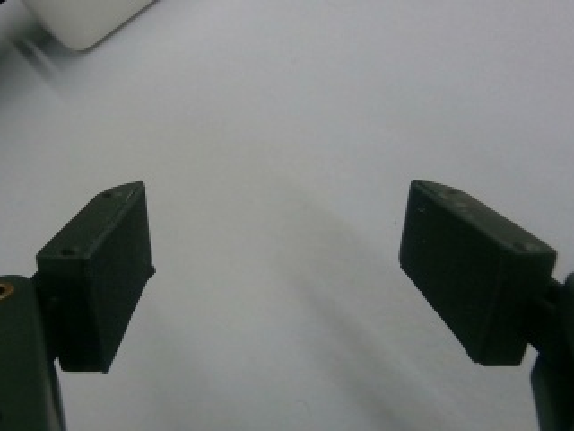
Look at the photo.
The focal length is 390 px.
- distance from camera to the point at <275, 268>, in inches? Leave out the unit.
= 7.3
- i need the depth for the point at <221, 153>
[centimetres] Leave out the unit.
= 23.1
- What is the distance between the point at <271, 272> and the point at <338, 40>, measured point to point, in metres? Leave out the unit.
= 0.169
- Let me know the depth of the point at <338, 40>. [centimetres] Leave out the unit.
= 26.4
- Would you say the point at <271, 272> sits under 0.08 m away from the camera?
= no
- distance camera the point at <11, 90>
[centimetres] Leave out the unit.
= 32.3
